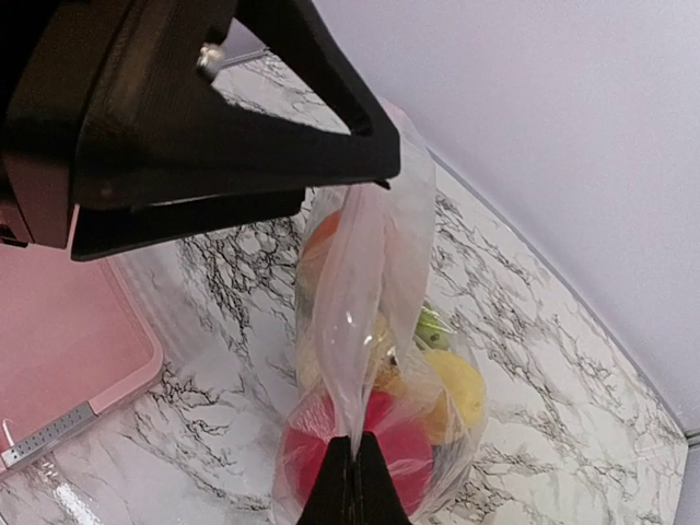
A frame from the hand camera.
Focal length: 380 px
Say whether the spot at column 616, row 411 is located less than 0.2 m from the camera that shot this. no
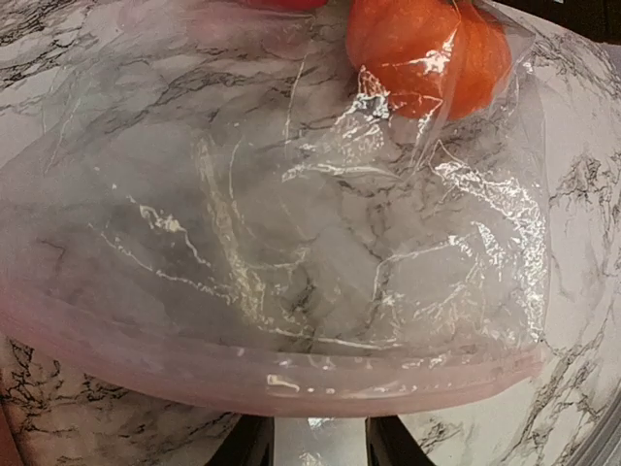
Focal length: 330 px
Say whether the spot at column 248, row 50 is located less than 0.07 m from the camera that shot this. no
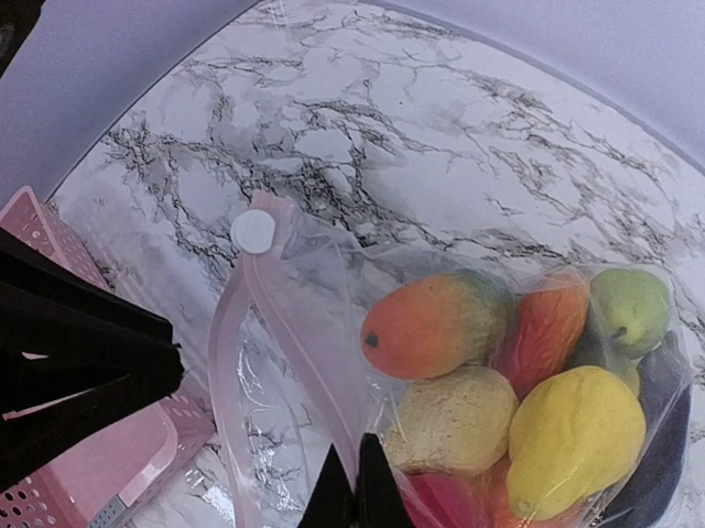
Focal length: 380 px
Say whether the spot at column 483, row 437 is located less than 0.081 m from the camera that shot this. no
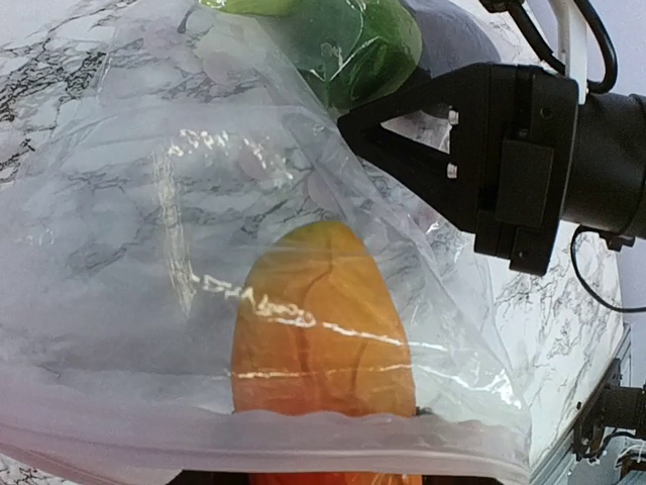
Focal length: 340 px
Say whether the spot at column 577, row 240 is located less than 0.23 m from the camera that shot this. no
